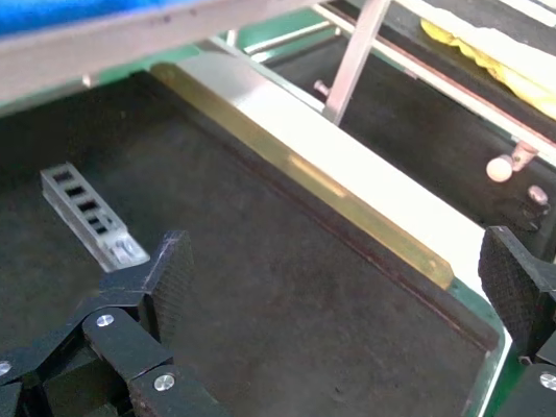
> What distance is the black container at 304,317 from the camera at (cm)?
40.4 cm
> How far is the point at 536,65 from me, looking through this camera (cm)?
91.6 cm
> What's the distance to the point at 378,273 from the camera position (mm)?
462 mm
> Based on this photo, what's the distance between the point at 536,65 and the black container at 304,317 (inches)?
32.7 in
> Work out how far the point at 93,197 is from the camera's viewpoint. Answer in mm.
404 mm
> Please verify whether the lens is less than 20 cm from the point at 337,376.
no
